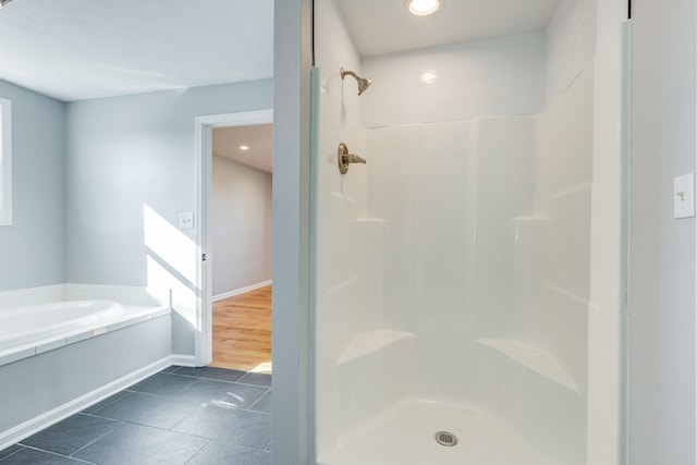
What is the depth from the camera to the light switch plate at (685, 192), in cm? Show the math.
Edge pixels: (684, 174), (684, 218)
True span parallel to the image plane ≈ 10.2 cm
Span in the image = 218 - 174 = 44 px
Focal length ≈ 320 px
Depth = focal length × true span / span in the image = 320 × 10.2 / 44 = 74.2 cm
